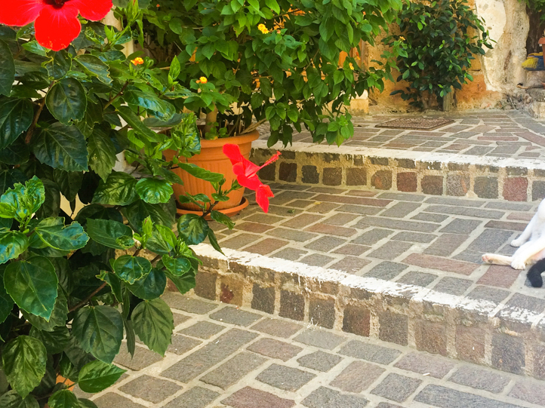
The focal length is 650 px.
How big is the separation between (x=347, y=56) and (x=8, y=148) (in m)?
2.97

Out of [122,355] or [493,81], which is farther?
[493,81]

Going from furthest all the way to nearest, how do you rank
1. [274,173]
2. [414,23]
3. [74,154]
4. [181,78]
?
[414,23], [274,173], [181,78], [74,154]

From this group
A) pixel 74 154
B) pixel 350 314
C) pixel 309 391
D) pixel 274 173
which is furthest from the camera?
pixel 274 173

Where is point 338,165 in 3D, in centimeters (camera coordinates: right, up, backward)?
(48, 28, -470)

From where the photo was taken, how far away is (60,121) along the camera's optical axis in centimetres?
115

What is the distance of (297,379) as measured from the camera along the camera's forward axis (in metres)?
2.58

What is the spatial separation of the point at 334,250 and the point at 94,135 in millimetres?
2275

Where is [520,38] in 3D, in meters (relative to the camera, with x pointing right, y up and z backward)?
(2.53, 1.69, -6.51)

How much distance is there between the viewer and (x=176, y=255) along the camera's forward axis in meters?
1.29

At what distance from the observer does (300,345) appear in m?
2.89

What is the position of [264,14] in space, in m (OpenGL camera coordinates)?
(-0.04, 1.03, -3.49)

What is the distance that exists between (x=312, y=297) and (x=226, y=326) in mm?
431

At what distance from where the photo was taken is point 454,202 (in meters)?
4.20

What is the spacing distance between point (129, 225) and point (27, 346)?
0.31 metres

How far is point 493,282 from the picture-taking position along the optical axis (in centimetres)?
290

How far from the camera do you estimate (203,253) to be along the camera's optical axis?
137 inches

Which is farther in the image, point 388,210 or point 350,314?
point 388,210

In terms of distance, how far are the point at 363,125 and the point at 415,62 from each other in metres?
0.79

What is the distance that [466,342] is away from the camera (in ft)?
8.70

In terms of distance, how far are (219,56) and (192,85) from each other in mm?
374

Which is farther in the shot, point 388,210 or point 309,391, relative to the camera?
point 388,210

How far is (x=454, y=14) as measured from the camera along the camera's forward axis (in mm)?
6219
